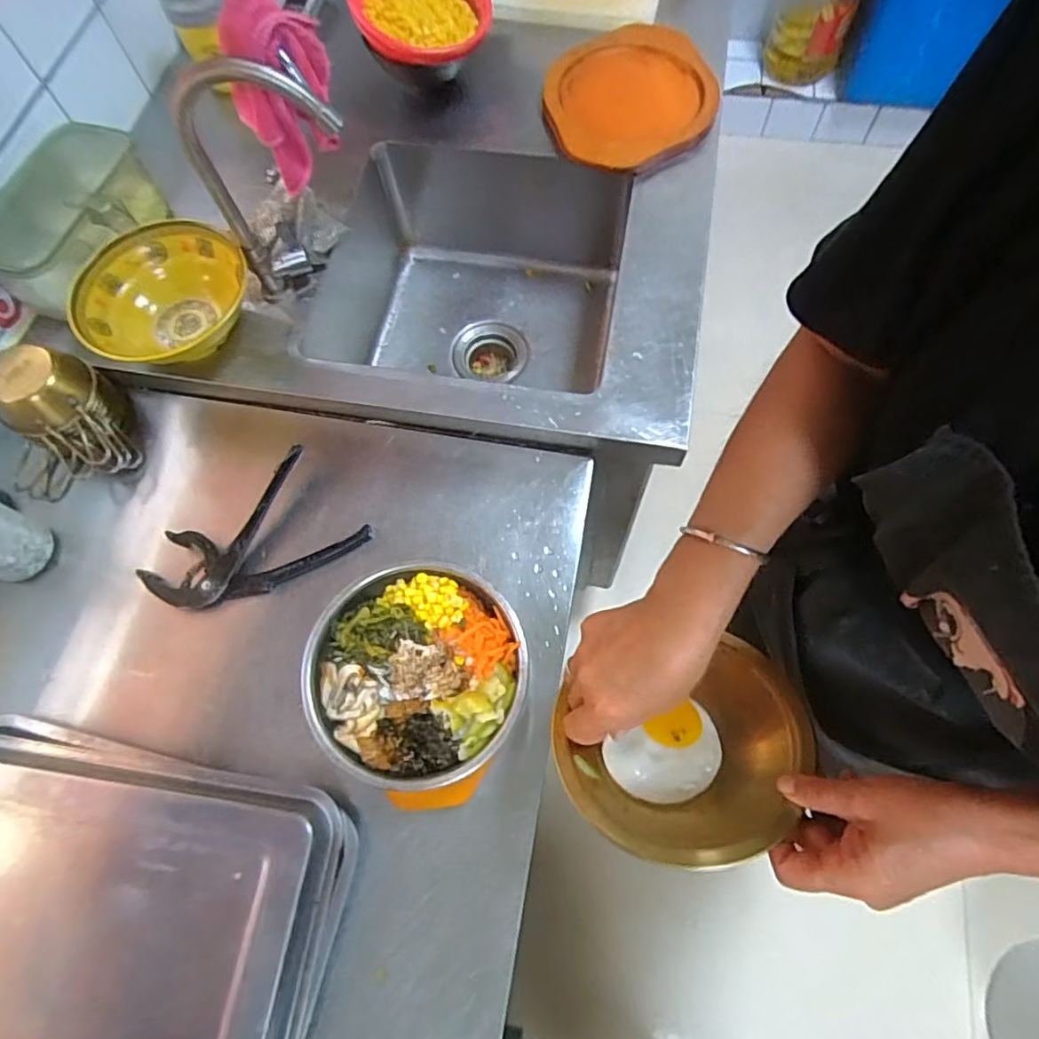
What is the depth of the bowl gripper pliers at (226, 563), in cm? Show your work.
Edges: (138, 570), (298, 461)
True span across the line of sight ≈ 20.2 cm
Span in pixels = √((298 - 138)² + (570 - 461)²) = 194 px
Focal length ≈ 620 px
Depth = focal length × true span / span in pixels = 620 × 20.2 / 194 = 64.6 cm
